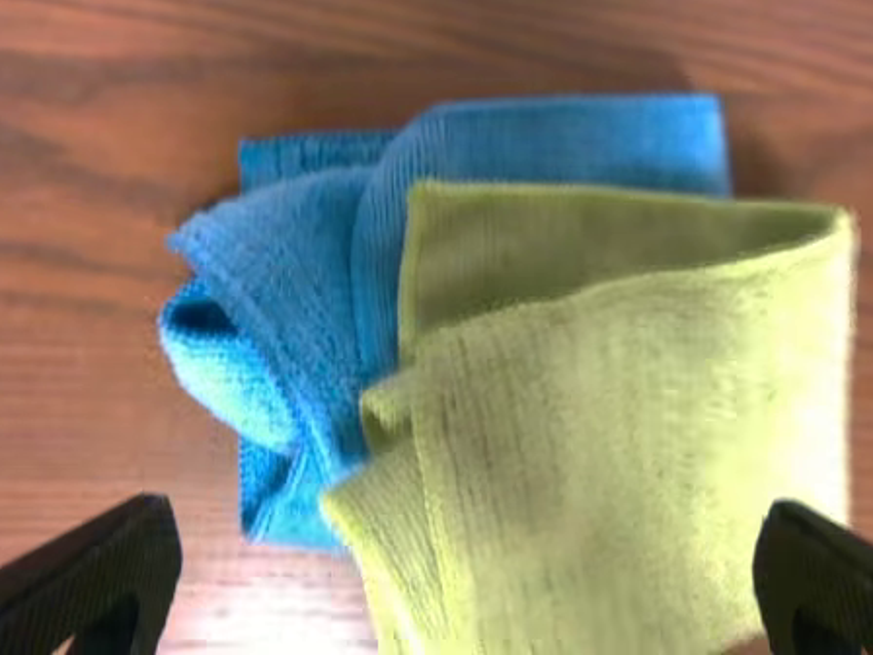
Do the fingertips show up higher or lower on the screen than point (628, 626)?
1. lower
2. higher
2. higher
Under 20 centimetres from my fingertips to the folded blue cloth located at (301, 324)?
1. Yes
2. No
1. Yes
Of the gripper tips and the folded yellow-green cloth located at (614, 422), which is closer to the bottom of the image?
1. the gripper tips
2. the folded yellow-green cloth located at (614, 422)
1. the gripper tips
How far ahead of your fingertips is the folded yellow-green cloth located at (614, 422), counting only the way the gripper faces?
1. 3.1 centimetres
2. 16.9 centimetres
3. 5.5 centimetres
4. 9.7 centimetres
3. 5.5 centimetres
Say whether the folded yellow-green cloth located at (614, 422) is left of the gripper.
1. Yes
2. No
2. No
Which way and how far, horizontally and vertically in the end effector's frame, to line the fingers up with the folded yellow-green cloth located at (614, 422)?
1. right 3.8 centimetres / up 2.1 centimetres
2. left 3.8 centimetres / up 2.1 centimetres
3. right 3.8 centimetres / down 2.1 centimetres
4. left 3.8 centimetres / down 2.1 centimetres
3. right 3.8 centimetres / down 2.1 centimetres
